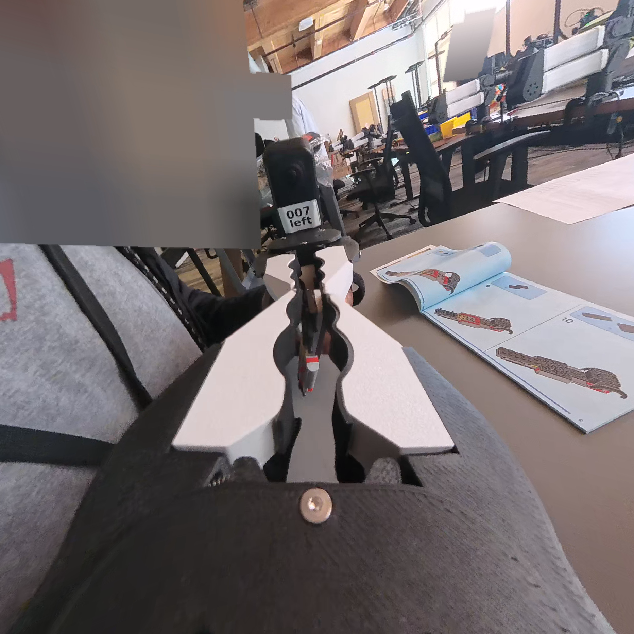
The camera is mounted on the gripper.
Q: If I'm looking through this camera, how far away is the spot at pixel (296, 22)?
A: 434.2 cm
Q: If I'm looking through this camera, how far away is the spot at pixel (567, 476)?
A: 17.4 cm
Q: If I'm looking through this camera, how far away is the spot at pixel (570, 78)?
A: 88.0 cm
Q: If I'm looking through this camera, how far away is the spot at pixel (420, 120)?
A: 105.5 cm
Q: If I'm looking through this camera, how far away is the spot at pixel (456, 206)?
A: 135.0 cm
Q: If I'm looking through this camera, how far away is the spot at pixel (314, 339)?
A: 16.4 cm
